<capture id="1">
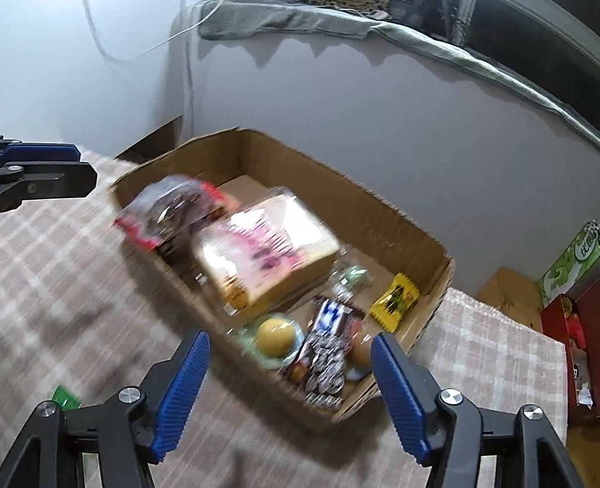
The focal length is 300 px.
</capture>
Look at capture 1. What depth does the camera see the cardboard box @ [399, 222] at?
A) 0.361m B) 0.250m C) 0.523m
B)
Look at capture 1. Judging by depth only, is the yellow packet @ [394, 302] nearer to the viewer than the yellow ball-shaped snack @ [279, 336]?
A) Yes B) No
B)
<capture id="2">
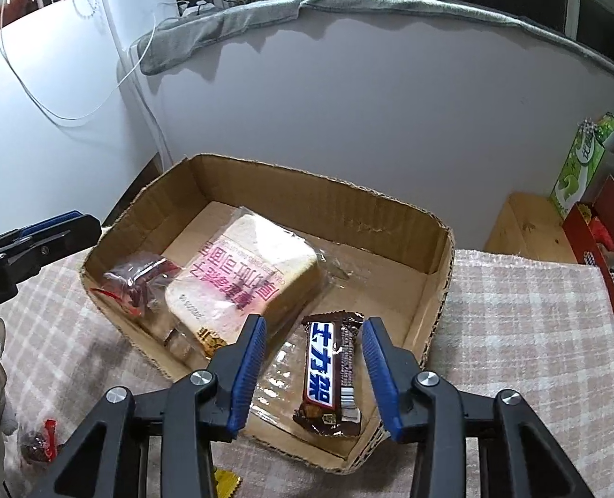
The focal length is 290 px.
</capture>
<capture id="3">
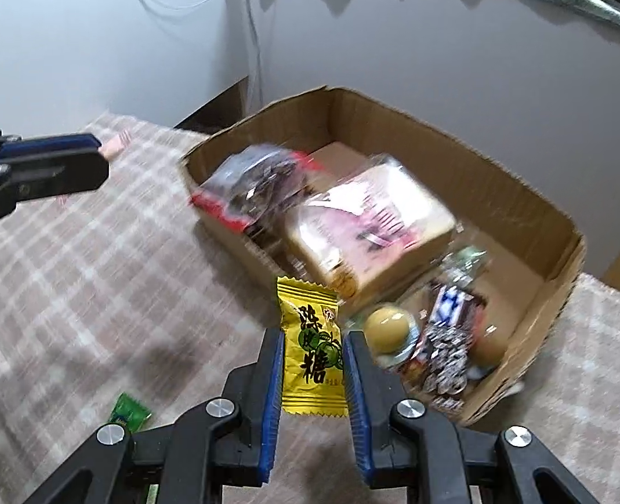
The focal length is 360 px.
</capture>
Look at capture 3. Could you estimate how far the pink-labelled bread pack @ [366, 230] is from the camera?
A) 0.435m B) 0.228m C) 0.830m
B)
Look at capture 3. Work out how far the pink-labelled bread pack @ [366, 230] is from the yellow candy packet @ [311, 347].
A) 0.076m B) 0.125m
B)
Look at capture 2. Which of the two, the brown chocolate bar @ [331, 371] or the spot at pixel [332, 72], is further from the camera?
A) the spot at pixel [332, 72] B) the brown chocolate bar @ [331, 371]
A)
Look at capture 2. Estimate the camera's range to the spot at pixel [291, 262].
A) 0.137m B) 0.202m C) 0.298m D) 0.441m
B)
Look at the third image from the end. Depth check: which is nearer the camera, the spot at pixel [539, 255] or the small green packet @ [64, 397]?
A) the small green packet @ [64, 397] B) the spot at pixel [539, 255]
A)
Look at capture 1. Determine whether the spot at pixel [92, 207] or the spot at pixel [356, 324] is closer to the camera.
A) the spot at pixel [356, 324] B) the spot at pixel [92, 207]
A)
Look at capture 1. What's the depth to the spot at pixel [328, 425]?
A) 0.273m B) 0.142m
B)
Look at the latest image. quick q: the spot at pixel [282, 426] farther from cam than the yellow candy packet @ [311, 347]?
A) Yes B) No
A)
